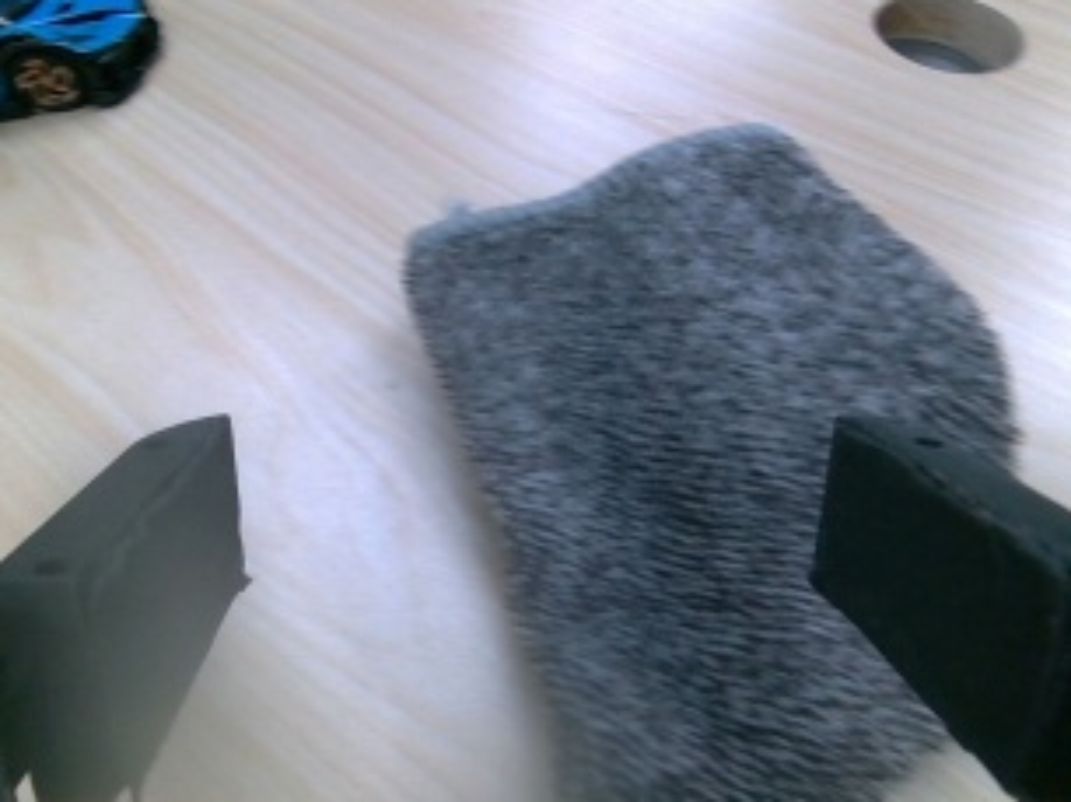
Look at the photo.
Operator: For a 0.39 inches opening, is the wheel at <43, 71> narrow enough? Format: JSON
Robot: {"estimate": false}
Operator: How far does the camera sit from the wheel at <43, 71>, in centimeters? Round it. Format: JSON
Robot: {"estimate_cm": 24}
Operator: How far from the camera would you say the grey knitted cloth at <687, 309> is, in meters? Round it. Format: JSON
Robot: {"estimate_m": 0.16}
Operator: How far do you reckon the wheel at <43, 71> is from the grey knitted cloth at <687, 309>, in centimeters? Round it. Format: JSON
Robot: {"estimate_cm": 22}
